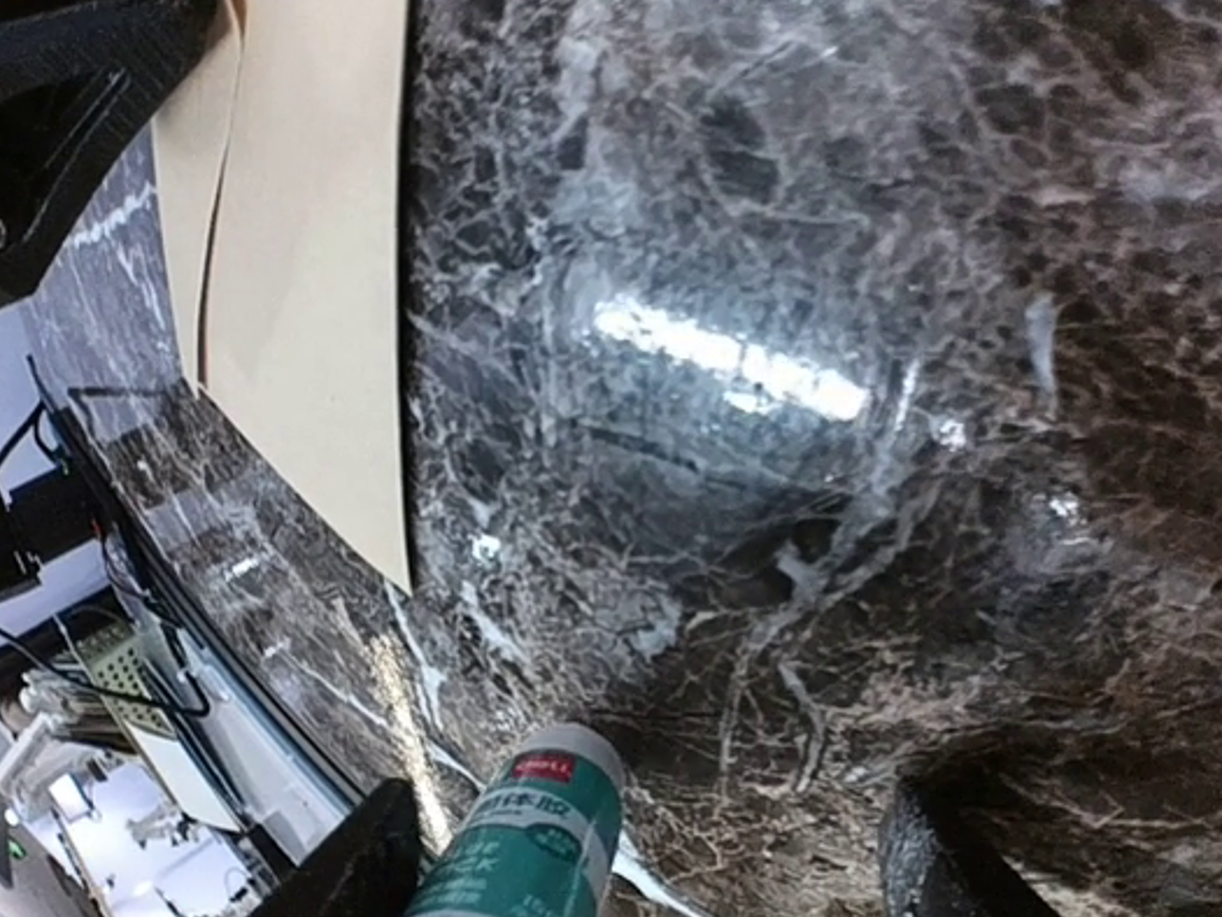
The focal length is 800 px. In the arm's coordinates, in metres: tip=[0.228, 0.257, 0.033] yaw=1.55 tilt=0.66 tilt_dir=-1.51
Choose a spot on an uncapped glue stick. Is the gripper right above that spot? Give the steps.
Uncapped glue stick: at (520, 846)
Where the gripper would land: (651, 820)
Error right in the image ≈ -0.011 m
Error up in the image ≈ -0.002 m
Image right, in the arm's axes = (cos(yaw), sin(yaw)) = (cos(1.55), sin(1.55)) = (0.021, 1.000)
Image up, in the arm's axes = (-sin(yaw), cos(yaw)) = (-1.000, 0.021)
Move = error right × image right + error up × image up = -0.011 × (0.021, 1.000) + (-0.002) × (-1.000, 0.021) = (0.002, -0.011) m
Goal = tip + move = (0.228, 0.257) + (0.002, -0.011) = (0.230, 0.246) m
Length of the move = √(0.002² + (-0.011)²) = 0.011 m
Lined up (within 0.02 m)? 0.011 < 0.02, so yes
